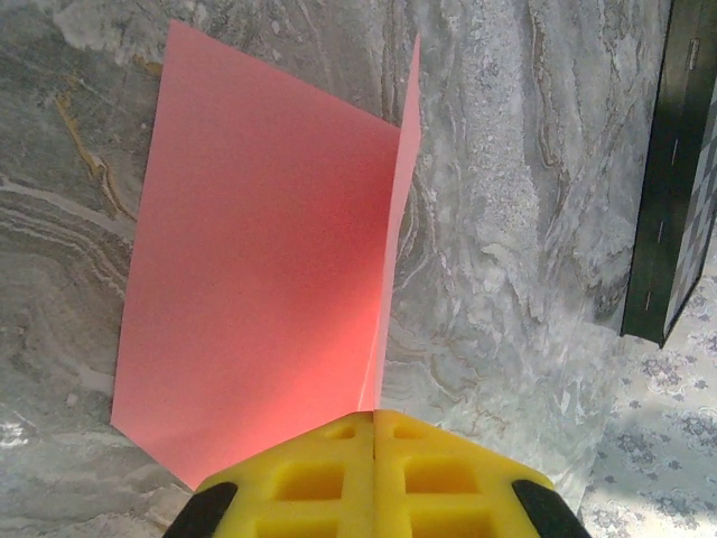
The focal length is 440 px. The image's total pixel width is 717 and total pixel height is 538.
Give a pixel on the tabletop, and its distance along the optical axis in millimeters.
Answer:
(493, 281), 247 millimeters

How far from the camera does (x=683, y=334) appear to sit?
24.15 inches

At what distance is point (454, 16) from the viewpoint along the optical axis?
0.555ft

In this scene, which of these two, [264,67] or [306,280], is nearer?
[264,67]

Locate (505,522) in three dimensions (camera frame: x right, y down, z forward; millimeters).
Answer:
(18, 31, 54)

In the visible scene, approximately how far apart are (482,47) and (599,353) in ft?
1.270

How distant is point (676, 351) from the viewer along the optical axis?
0.617 m

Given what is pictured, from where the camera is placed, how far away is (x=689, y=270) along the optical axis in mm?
503

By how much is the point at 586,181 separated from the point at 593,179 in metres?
0.013

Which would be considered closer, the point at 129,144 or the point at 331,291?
the point at 129,144

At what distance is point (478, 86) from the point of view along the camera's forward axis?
0.192 m

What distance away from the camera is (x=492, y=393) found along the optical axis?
0.283 meters

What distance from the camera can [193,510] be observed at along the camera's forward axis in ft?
0.187

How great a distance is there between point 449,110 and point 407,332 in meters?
0.097

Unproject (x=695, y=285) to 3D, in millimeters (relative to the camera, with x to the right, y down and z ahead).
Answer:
(426, 20, 559)

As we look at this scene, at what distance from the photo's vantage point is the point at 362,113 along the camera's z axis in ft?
0.478

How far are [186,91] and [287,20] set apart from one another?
0.037 m

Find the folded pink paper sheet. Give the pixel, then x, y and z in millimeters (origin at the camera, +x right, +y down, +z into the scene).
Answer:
(259, 258), at (-30, -3, 128)
